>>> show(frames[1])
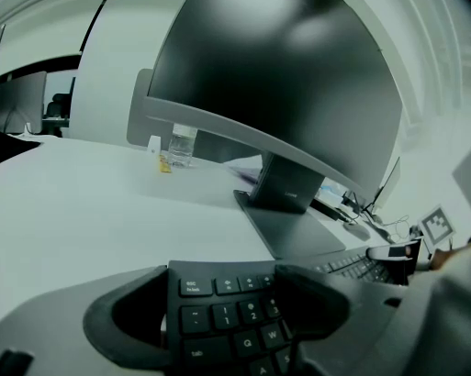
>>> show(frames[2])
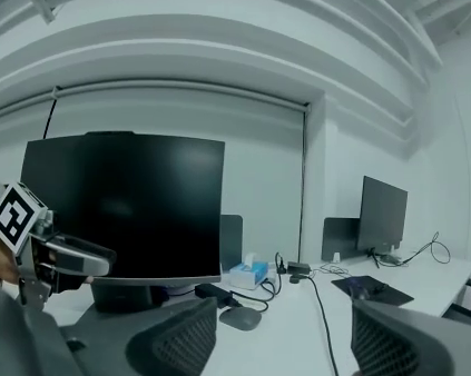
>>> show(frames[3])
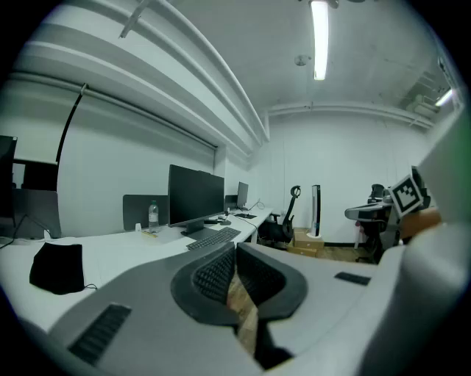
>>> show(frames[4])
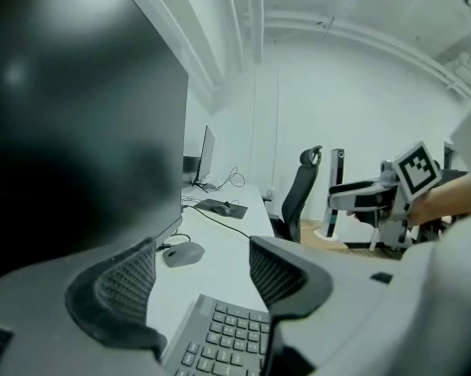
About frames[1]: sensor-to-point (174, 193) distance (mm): 233
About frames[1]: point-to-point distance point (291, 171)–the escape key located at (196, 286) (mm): 246
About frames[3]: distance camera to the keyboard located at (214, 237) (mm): 658
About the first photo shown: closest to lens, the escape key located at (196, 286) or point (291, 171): escape key located at (196, 286)
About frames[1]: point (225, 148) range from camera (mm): 486
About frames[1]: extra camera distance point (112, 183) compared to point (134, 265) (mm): 93
